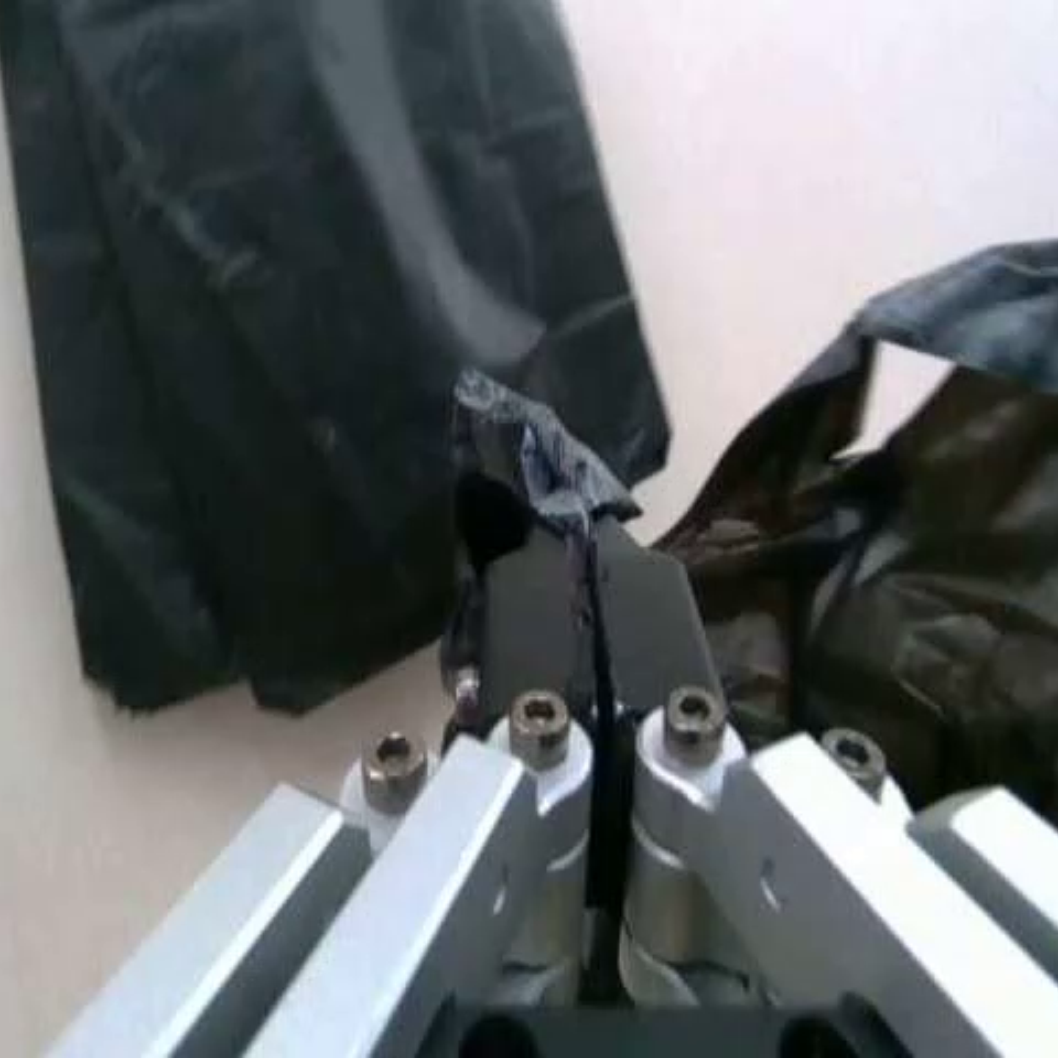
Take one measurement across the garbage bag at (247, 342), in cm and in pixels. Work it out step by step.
Physical span ≈ 33.3 cm
Edge pixels: (37, 367), (630, 298)
Span in pixels = √((630 − 37)² + (367 − 298)²) = 597 px
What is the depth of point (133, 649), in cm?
35.8
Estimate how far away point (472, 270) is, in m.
0.414
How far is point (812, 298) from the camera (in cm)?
60.5
